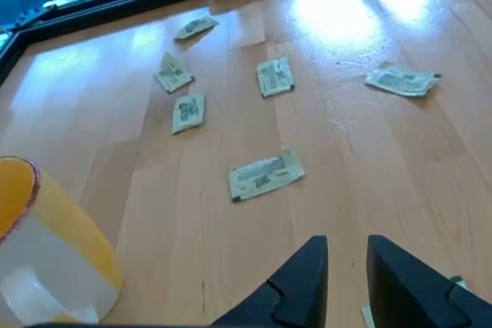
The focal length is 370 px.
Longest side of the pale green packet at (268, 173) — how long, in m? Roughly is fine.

0.06m

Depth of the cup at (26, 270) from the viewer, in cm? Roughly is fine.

18cm

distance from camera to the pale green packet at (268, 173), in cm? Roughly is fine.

31cm

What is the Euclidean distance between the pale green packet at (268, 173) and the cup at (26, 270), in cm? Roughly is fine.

17cm

